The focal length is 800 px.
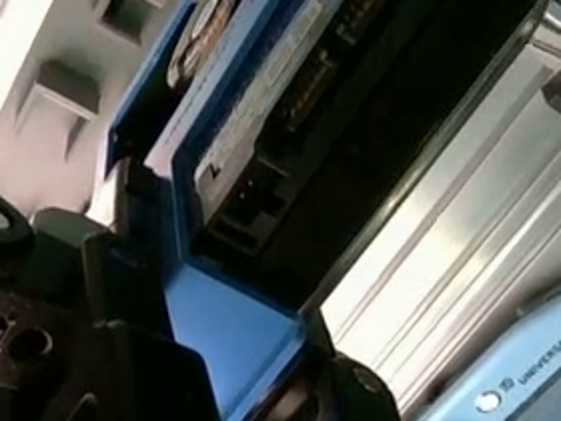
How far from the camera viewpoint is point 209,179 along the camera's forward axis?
0.468ft

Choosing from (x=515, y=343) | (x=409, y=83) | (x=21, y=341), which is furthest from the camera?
(x=515, y=343)

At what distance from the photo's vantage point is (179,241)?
0.134 metres

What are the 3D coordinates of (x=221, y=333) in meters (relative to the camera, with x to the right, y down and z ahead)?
(-0.010, 0.020, 0.130)

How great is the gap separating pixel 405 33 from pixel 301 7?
0.021 metres

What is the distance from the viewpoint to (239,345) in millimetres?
132

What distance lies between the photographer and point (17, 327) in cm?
10.3

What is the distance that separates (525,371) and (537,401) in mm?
32

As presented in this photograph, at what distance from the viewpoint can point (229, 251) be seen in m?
0.135

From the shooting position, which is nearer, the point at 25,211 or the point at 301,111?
the point at 301,111

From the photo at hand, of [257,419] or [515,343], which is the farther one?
[515,343]

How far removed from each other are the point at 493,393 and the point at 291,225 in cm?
47.5

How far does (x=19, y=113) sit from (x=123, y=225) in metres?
0.345

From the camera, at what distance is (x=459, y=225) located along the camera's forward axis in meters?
0.550

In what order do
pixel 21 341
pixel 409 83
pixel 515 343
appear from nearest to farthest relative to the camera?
1. pixel 21 341
2. pixel 409 83
3. pixel 515 343

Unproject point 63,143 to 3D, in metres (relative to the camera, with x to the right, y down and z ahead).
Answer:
(-0.128, -0.040, 0.462)

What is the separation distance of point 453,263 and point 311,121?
17.65 inches

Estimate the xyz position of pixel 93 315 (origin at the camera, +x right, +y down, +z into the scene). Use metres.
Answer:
(-0.024, 0.014, 0.100)

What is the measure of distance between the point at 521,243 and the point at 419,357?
105 millimetres

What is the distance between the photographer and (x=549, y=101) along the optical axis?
1.243 feet

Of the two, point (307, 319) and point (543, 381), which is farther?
point (543, 381)

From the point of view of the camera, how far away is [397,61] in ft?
0.416

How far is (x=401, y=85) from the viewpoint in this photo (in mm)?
128
